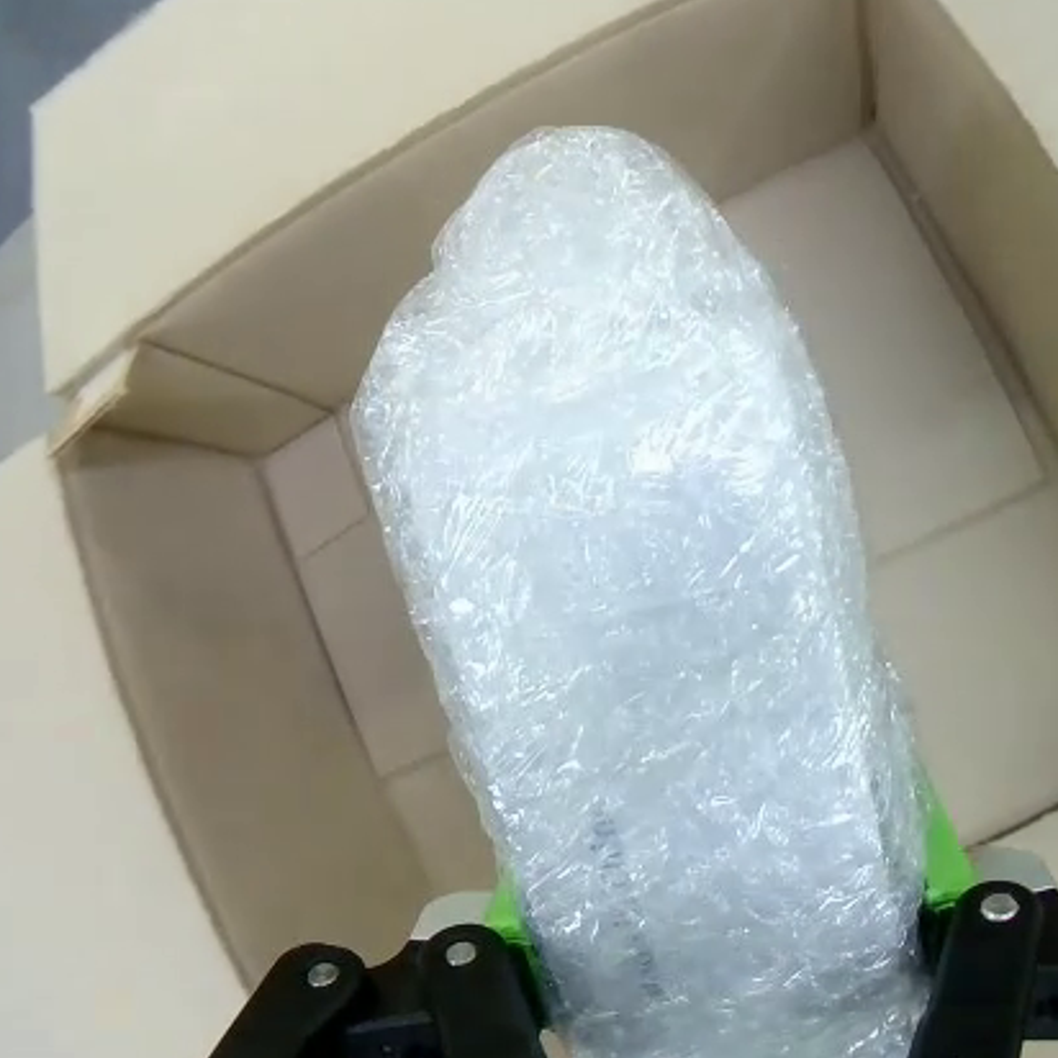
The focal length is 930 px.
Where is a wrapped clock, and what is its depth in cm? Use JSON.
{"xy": [633, 668], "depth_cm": 10.0}
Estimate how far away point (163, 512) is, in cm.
25.5
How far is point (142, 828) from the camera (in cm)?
20.6
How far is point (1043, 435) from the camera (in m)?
0.261
